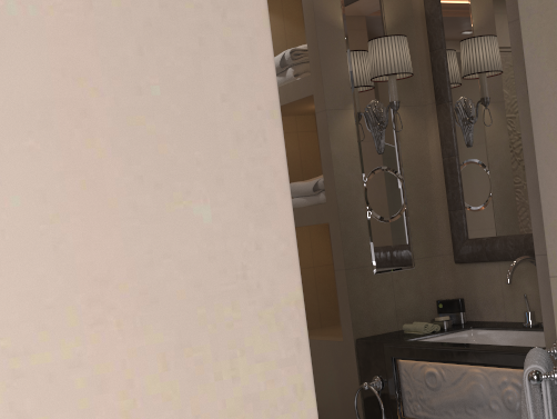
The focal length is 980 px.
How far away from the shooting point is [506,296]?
151 inches

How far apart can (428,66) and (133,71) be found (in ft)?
12.0

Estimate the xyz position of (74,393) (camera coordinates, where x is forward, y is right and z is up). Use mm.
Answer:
(556, -114, -104)

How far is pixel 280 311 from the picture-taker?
62cm

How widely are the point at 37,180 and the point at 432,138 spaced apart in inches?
146

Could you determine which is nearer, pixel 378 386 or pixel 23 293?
pixel 23 293

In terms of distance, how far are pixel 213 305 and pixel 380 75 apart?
3.35m

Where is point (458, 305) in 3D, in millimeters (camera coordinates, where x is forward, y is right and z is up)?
(3961, 734, -388)

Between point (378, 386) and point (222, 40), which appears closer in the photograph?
point (222, 40)

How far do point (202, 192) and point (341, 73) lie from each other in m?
3.44

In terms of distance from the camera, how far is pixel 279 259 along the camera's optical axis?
627 mm

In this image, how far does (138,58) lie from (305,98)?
3.54 meters

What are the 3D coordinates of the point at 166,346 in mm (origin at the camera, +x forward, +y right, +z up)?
(586, -66, -81)

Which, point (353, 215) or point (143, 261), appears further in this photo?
point (353, 215)

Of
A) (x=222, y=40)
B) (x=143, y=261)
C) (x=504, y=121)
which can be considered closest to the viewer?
(x=143, y=261)

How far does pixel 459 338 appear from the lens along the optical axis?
3.80m

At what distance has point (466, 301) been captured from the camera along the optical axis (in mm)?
4055

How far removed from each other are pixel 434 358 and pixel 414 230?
0.83 meters

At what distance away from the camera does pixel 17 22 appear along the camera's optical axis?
0.56 meters

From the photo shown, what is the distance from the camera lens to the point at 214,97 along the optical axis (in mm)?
615

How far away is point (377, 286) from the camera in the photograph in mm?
3998

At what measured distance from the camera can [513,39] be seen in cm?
265

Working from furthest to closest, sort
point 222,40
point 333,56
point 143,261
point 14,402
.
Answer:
point 333,56, point 222,40, point 143,261, point 14,402
